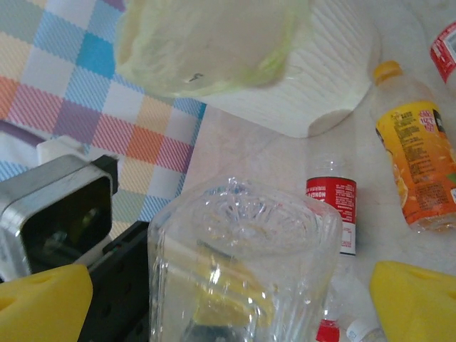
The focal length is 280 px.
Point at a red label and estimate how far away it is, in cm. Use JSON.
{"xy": [444, 45], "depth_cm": 28.1}
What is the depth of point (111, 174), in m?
0.13
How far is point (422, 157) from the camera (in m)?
0.27
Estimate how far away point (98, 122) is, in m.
0.70
